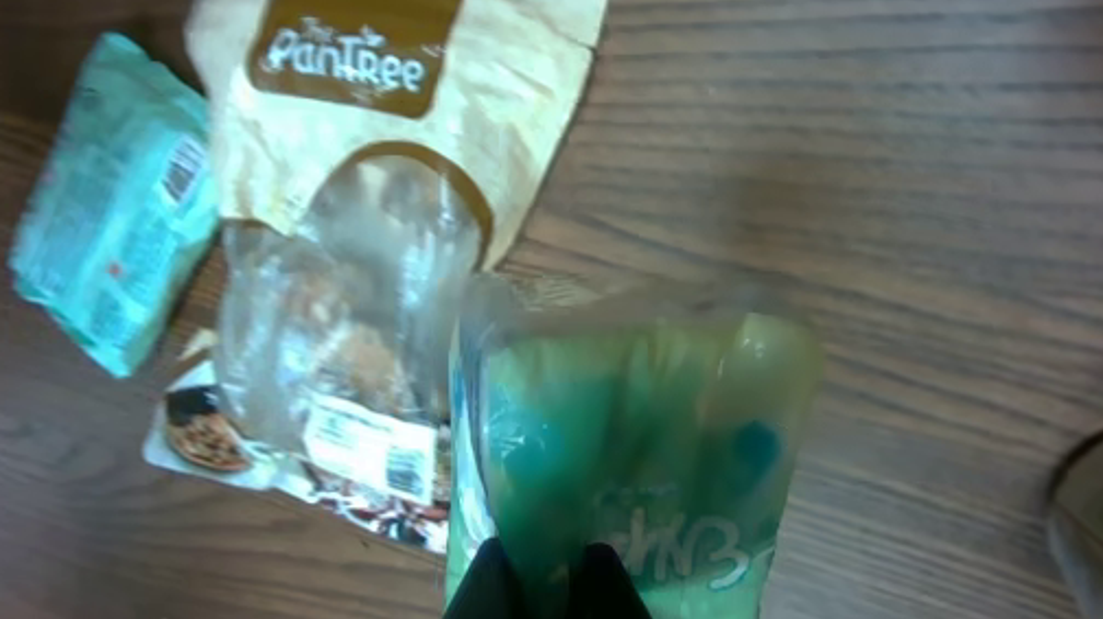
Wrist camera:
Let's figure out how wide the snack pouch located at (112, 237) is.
7.3 cm
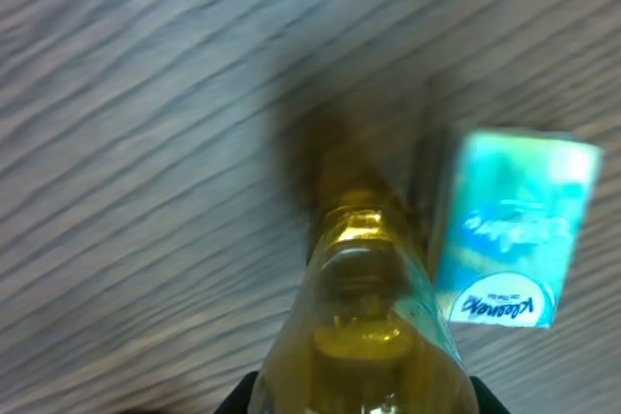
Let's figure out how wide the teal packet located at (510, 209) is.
5.2 cm
